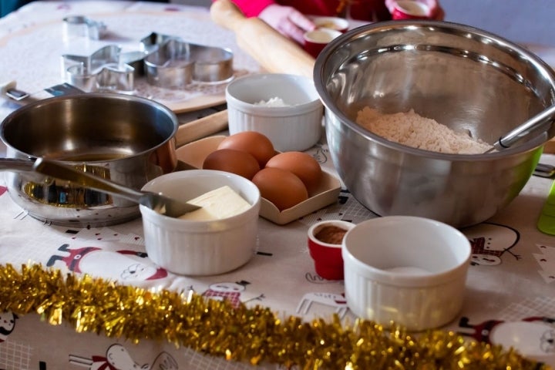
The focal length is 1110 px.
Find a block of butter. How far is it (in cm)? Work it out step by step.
Position in the image: (216, 205)
Opposite edges: (179, 217), (243, 199)
Size in pixels = sqrt((243 - 179)**2 + (217 - 199)**2) = 66 px
True size ~ 5.8 cm
Depth = focal length * true size / size in pixels = 1110 * 5.8 / 66 = 97.5 cm
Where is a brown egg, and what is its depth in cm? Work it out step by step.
Position in the image: (232, 163)
Opposite edges: (205, 158), (259, 166)
Size in pixels = sqrt((259 - 205)**2 + (166 - 158)**2) = 55 px
True size ~ 5.2 cm
Depth = focal length * true size / size in pixels = 1110 * 5.2 / 55 = 104.9 cm
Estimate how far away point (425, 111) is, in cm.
114.7
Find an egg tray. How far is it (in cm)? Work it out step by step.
Position in the image: (267, 206)
Opposite edges: (177, 149), (333, 203)
Size in pixels = sqrt((333 - 177)**2 + (203 - 149)**2) = 165 px
True size ~ 15.7 cm
Depth = focal length * true size / size in pixels = 1110 * 15.7 / 165 = 105.6 cm
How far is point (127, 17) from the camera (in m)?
1.575
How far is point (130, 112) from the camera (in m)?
1.118
